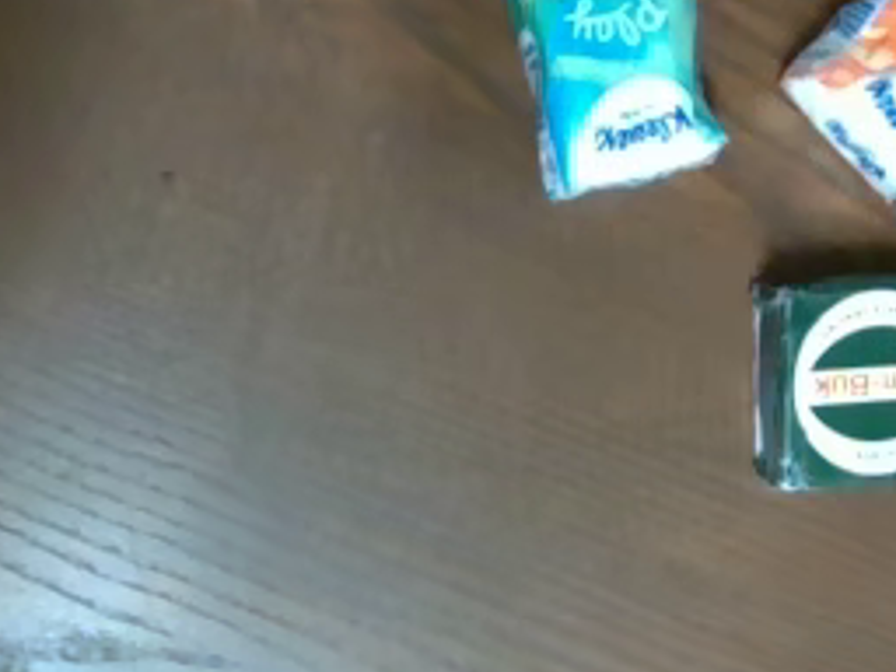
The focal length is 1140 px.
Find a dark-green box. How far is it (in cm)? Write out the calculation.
Pixel: (859, 337)
Edge pixels: (860, 277), (865, 484)
Span in pixels = sqrt((865 - 860)^2 + (484 - 277)^2) = 207 px
Actual span: about 6.3 cm
Depth = focal length * actual span / span in pixels = 1140 * 6.3 / 207 = 34.7 cm
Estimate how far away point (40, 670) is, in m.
0.33
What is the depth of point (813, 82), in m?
0.34
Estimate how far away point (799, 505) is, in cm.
36.8
